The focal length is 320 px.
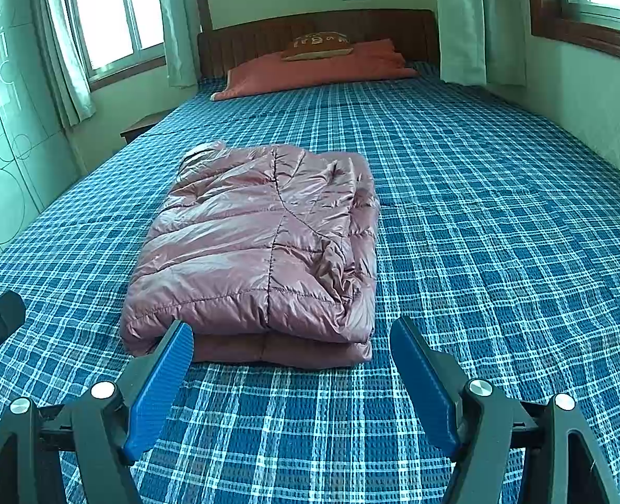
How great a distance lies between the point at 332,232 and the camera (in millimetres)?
324

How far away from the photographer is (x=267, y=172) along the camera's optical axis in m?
0.414

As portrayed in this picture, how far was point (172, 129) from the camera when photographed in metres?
0.972

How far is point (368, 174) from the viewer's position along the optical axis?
0.445 metres

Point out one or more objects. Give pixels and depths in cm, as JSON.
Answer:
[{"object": "folded pink puffer jacket", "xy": [257, 252], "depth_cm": 28.9}]

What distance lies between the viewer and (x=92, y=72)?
1786mm

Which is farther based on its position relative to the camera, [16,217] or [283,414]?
[16,217]

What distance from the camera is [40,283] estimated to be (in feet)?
1.253

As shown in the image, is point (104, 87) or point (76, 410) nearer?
point (76, 410)

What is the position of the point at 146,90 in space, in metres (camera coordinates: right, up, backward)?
(-1.120, 1.114, -1.810)

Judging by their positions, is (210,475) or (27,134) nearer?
(210,475)

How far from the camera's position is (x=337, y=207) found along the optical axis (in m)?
0.361

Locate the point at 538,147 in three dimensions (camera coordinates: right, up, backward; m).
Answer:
(0.528, 0.231, -0.570)

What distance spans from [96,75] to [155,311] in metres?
2.559

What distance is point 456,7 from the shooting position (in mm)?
694

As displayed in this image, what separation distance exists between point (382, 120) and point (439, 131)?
0.479 feet

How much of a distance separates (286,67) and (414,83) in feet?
2.029

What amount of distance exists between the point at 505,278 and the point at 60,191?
269.2cm
